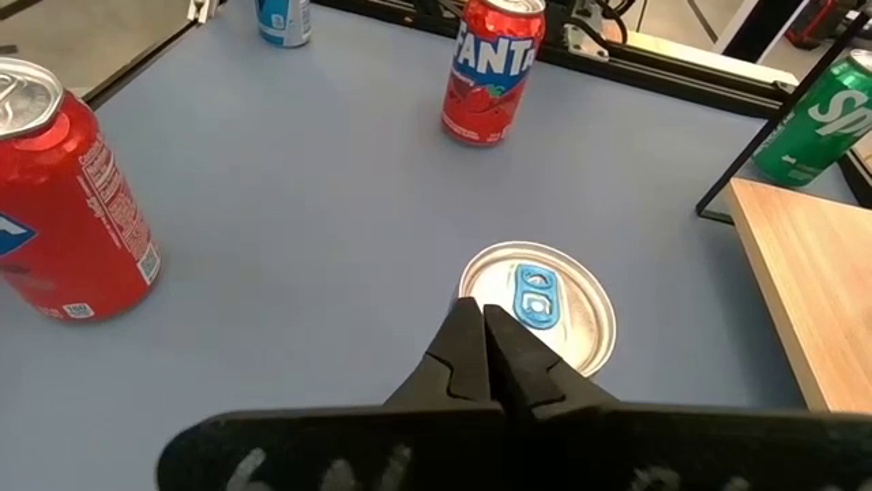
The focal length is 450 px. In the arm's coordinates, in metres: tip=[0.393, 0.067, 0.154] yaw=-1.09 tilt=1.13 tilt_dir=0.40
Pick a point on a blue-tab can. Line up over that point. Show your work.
Blue-tab can: at (538, 303)
Where the gripper would land: below the picture
Offset right in the picture ~ 0.025 m
Offset up in the picture ~ 0.026 m
Picture right, in the arm's axes = (cos(yaw), sin(yaw)) = (cos(-1.09), sin(-1.09)) = (0.462, -0.887)
Picture up, in the arm's axes = (-sin(yaw), cos(yaw)) = (0.887, 0.462)
Move = offset right * picture right + offset up * picture up = 0.025 * (0.462, -0.887) + 0.026 * (0.887, 0.462) = (0.035, -0.010) m
Goal = tip + move = (0.393, 0.067) + (0.035, -0.010) = (0.428, 0.057) m
Length of the move = sqrt(0.035**2 + (-0.010)**2) = 0.036 m
Lined up before moving (within 0.02 m)? 0.036 >= 0.02, so no
